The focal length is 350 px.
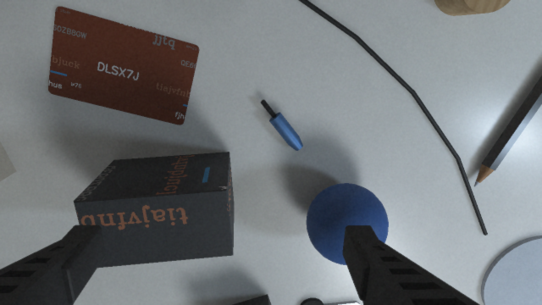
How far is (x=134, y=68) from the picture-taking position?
0.725 ft

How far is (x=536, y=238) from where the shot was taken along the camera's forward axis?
0.29 metres

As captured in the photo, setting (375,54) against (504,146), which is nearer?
(375,54)

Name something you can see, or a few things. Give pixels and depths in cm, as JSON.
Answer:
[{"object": "box", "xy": [162, 208], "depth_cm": 18.4}, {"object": "ball", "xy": [341, 213], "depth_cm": 21.6}, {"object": "coaster", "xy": [515, 275], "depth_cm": 30.0}, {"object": "plug", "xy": [284, 128], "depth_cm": 23.3}, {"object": "pencil", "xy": [511, 132], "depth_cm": 25.1}, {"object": "card", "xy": [121, 66], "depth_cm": 22.0}]

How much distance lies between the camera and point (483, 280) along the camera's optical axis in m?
0.30

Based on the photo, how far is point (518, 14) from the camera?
23.3 centimetres

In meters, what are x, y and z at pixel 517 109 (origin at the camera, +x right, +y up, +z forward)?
(0.180, 0.031, 0.255)

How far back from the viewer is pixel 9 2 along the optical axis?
204 millimetres

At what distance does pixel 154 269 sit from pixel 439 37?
0.873ft

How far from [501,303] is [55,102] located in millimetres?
391

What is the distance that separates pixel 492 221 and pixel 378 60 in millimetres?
169

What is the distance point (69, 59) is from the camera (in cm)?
21.6

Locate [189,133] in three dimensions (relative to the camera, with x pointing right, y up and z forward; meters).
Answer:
(-0.056, 0.013, 0.238)

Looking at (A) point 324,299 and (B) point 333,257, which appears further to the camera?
(A) point 324,299

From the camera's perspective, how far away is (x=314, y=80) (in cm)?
23.5

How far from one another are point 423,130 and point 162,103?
185 mm

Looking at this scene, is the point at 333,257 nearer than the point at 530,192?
Yes

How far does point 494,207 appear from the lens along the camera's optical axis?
0.28 m
